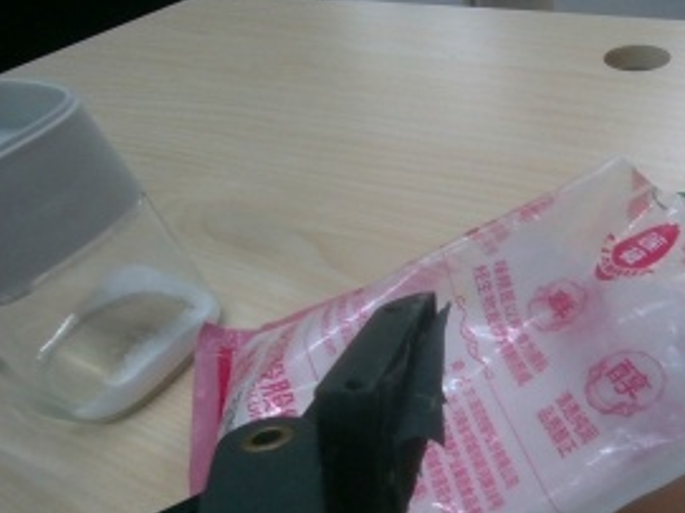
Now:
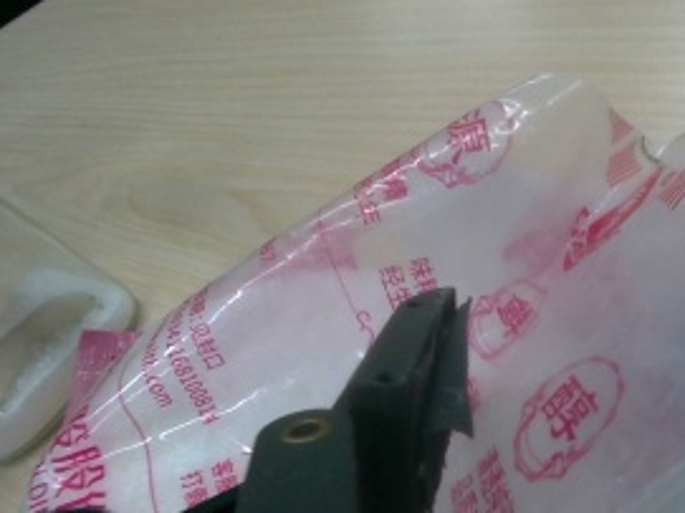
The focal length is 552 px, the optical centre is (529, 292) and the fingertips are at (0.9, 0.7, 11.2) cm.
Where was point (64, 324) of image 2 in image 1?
[160, 318]
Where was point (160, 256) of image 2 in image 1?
[236, 274]
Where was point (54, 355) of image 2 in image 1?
[158, 340]
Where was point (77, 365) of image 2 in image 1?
[196, 348]
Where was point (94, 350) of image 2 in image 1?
[211, 338]
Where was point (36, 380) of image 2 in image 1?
[147, 358]
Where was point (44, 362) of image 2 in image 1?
[148, 345]
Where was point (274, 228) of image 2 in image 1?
[340, 263]
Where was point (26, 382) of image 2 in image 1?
[135, 359]
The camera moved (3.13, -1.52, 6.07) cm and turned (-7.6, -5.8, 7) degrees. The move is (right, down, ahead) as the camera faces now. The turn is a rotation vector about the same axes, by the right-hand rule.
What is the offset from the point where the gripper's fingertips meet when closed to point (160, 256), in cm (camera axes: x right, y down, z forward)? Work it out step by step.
Match in image 1: (236, 274)
Lens distortion: small
Without the rotation = (236, 274) rotated by (7.6, 5.8, -7) degrees = (298, 234)
Shift in x = 298 - 160 = 138 px
Pixels from centre = 298 - 529 = -231 px
Depth = (focal length * move right - pixels from centre * move ahead) / shift = (552 * 3.13 - (-231) * 6.07) / 138 = (1727.76 - (-1402.17)) / 138 = 3129.93 / 138 = 22.7 cm
Right of the camera: about -15.4 cm
Down from the camera: about -1.5 cm
From the fingertips = (right, down, depth) - fingertips = (-15.4, -1.5, 22.7) - (0.9, 0.7, 11.2) = (-16.3, -2.2, 11.5) cm
Is that point where the fingertips would close? no
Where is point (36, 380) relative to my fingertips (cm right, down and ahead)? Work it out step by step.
Match in image 1: (147, 358)
Lens distortion: small
Without the rotation = (147, 358) rotated by (7.6, 5.8, -7) degrees = (234, 322)
Shift in x = 234 - 36 = 198 px
Pixels from centre = 234 - 529 = -295 px
Depth = (focal length * move right - pixels from centre * move ahead) / shift = (552 * 3.13 - (-295) * 6.07) / 198 = (1727.76 - (-1790.65)) / 198 = 3518.41 / 198 = 17.8 cm
Right of the camera: about -16.1 cm
Down from the camera: about 2.9 cm
From the fingertips = (right, down, depth) - fingertips = (-16.1, 2.9, 17.8) - (0.9, 0.7, 11.2) = (-17.0, 2.2, 6.6) cm
Is that point where the fingertips would close? no
